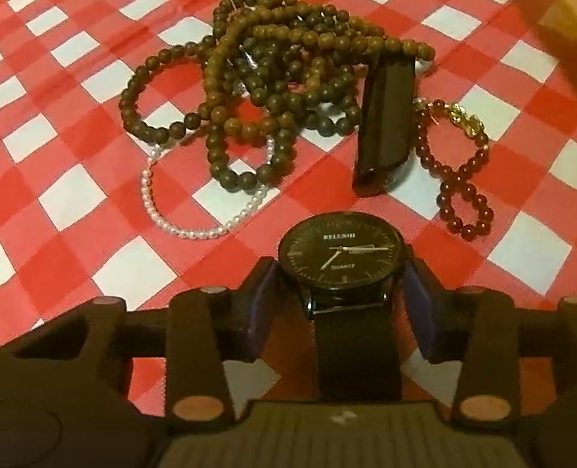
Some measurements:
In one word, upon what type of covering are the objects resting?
Tablecloth
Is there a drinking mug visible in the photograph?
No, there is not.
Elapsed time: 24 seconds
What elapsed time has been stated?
24 seconds
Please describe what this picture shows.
A black wristwatch is positioned between the dark fingers of a gripper, with several beaded strands and a dark, glossy elongated object lying beyond it on a checked cloth.
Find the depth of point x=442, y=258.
approx. 177 mm
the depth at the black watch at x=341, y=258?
approx. 142 mm
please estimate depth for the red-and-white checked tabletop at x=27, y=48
approx. 277 mm
